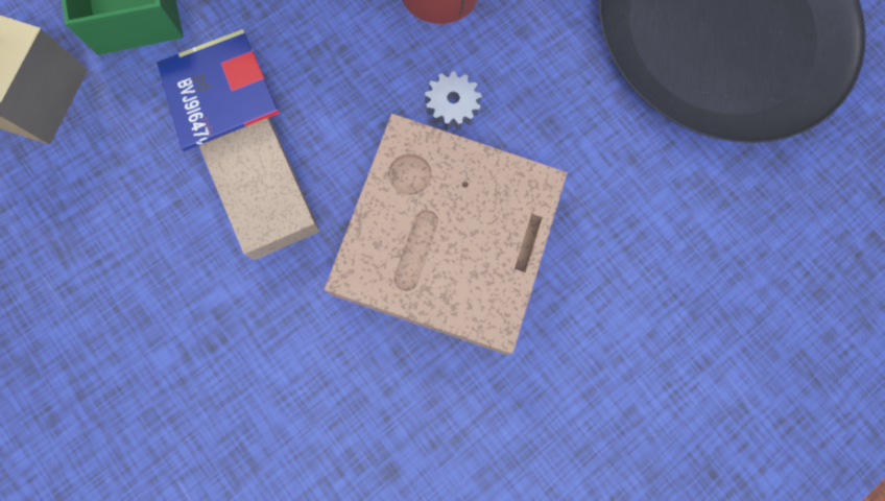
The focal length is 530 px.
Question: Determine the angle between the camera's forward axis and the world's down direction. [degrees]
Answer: 12

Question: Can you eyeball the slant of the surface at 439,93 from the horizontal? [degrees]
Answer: 0

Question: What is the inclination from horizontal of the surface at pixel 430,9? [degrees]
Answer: 85

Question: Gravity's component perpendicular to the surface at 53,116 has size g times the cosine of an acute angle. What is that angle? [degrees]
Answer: 90

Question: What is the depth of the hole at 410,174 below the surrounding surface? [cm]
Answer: 0.6

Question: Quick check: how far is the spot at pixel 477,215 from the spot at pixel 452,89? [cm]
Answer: 10.1

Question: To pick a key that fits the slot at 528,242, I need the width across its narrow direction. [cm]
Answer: 0.8

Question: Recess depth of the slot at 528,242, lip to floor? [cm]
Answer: 1.3

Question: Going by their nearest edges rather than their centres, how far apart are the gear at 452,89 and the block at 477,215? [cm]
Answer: 1.5

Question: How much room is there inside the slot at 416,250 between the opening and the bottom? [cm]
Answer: 0.4

